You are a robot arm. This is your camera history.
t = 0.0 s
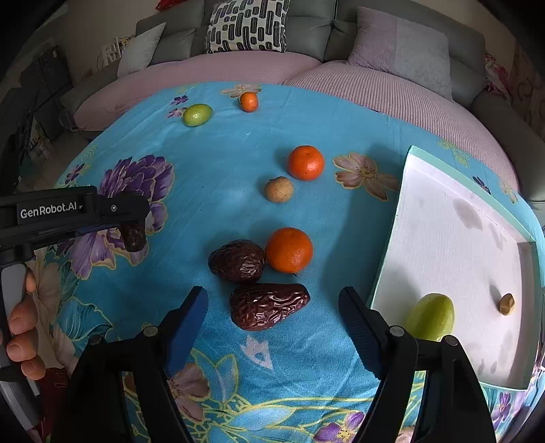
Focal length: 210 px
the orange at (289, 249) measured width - 3.5 centimetres
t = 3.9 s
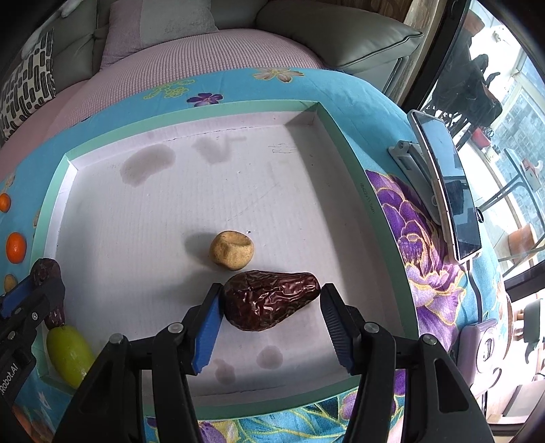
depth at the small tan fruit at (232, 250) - 11.7 centimetres
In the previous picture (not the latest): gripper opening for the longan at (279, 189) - 2.8 centimetres
